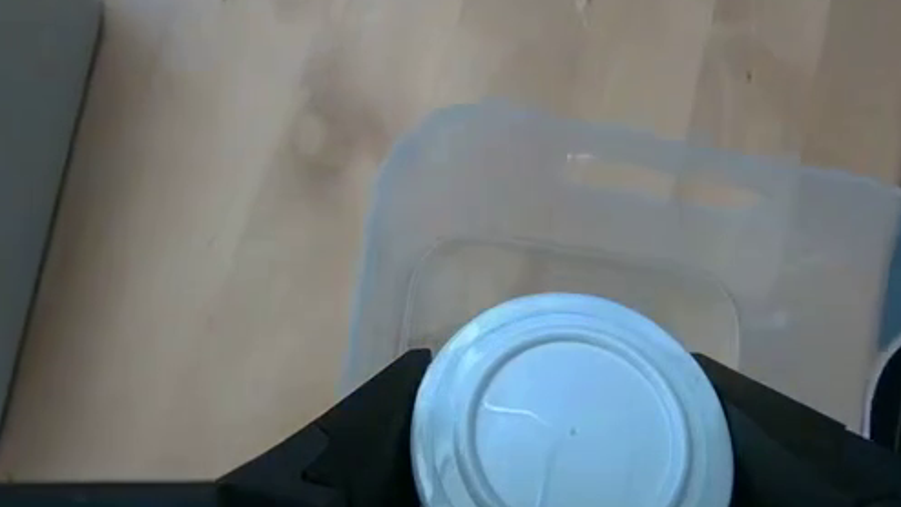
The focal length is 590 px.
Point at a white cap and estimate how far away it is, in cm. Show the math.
Location: (571, 442)
Endpoints: (412, 449), (728, 443)
Size in the image = √((728 - 412)² + (449 - 443)²) = 316 px
Physical size ≈ 4.2 cm
Distance = focal length × physical size / size in the image = 590 × 4.2 / 316 = 7.8 cm
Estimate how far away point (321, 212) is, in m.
0.204
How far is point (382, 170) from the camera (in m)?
0.208
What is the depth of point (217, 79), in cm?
20.6
